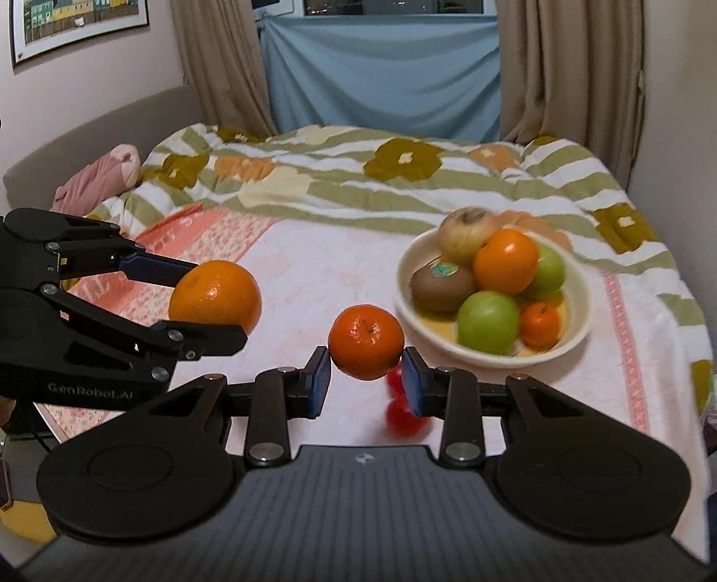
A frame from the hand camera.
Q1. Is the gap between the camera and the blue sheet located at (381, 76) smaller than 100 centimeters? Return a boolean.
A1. false

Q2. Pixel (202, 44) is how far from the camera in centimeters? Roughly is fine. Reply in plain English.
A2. Pixel (202, 44) lies at roughly 123 centimeters from the camera.

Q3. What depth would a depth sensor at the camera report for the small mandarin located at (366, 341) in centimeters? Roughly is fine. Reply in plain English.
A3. The range from the camera to the small mandarin located at (366, 341) is 13 centimeters.

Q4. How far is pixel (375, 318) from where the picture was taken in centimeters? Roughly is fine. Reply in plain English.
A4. Pixel (375, 318) lies at roughly 14 centimeters from the camera.

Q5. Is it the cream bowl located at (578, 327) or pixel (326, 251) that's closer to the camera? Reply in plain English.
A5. In the depth comparison of the cream bowl located at (578, 327) and pixel (326, 251), the closer one is the cream bowl located at (578, 327).

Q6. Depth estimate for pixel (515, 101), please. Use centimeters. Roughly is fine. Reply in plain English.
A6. The range from the camera to pixel (515, 101) is 107 centimeters.

